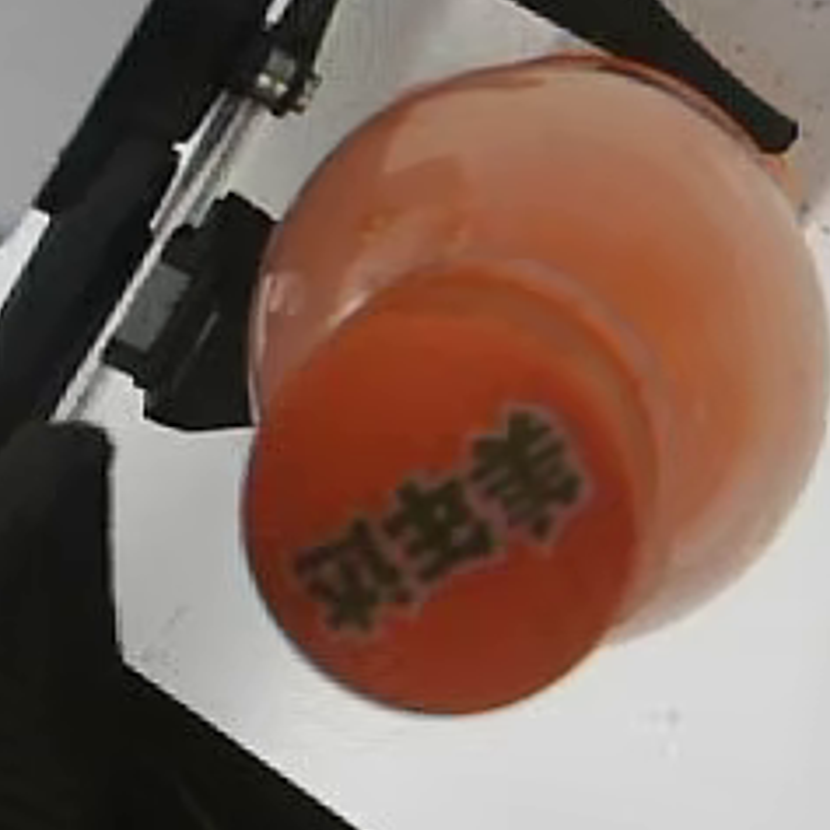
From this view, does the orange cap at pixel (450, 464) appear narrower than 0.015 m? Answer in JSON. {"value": false}
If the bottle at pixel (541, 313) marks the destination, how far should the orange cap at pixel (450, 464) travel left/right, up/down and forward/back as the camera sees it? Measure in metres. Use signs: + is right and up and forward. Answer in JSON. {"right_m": 0.006, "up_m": 0.010, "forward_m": 0.007}
